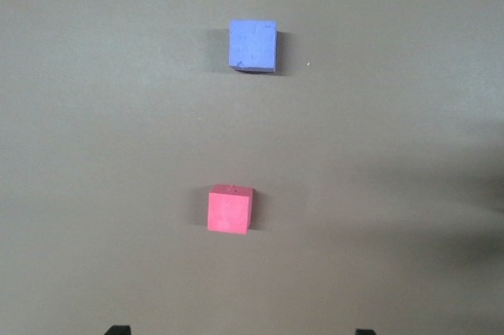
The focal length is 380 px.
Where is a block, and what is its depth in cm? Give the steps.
Position in the image: (252, 37)
Edges: (229, 46), (276, 46)
Size in the image = 276 − 229 = 47 px
Real size ≈ 6.2 cm
Depth = focal length × real size / size in the image = 380 × 6.2 / 47 = 50.1 cm
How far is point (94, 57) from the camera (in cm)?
56.8
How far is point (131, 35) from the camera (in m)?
0.558
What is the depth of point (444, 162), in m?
0.582
